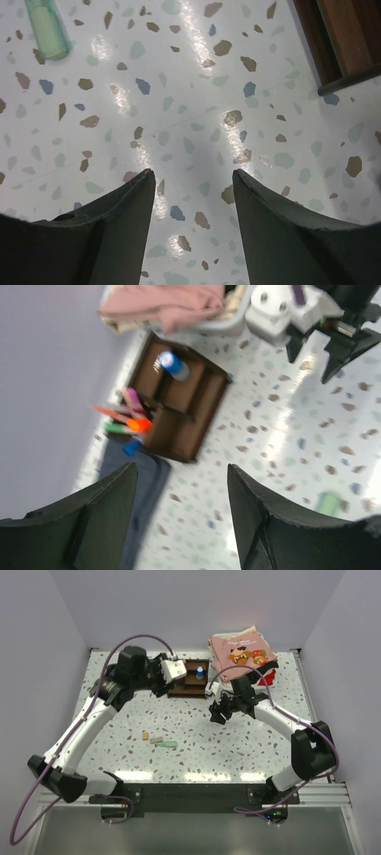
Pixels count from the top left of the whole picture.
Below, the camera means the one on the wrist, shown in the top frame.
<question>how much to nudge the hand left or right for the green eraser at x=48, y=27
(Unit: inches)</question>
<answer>left 5.7</answer>
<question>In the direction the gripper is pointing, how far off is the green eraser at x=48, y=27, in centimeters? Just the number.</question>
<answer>15.7</answer>
